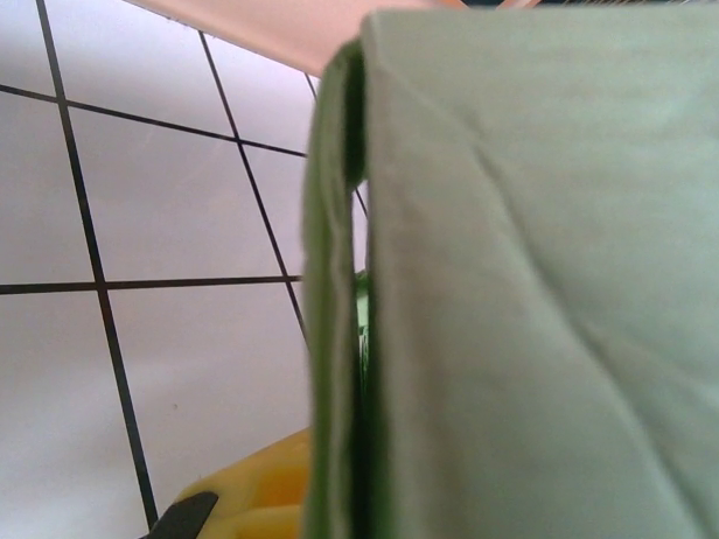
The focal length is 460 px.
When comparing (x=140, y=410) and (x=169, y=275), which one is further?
(x=169, y=275)

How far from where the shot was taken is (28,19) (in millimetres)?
233

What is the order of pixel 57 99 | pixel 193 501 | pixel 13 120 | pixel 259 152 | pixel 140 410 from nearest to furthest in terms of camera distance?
pixel 193 501
pixel 140 410
pixel 13 120
pixel 57 99
pixel 259 152

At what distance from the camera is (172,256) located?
0.730 feet

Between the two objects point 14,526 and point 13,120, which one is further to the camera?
point 13,120

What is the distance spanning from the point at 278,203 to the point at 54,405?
17.1 cm

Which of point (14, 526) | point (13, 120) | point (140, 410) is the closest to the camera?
point (14, 526)

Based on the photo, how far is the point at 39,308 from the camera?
6.77 inches

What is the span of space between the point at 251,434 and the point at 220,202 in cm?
12.9

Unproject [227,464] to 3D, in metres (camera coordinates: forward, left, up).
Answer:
(0.191, 0.056, -0.082)

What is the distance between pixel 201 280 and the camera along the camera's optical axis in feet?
0.745

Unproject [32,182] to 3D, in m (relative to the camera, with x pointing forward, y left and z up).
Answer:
(0.194, 0.139, 0.037)

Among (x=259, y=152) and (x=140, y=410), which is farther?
(x=259, y=152)

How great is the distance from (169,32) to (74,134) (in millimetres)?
127

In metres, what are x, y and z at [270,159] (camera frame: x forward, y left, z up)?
(0.311, 0.060, 0.074)

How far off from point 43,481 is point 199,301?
9.4 cm

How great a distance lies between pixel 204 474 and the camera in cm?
18.3

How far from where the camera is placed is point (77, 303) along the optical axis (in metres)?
0.182

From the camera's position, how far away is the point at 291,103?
36.3 centimetres

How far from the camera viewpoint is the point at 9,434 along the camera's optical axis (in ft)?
0.486

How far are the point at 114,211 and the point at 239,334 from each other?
82mm

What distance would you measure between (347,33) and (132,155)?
0.263m

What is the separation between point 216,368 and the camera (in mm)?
209
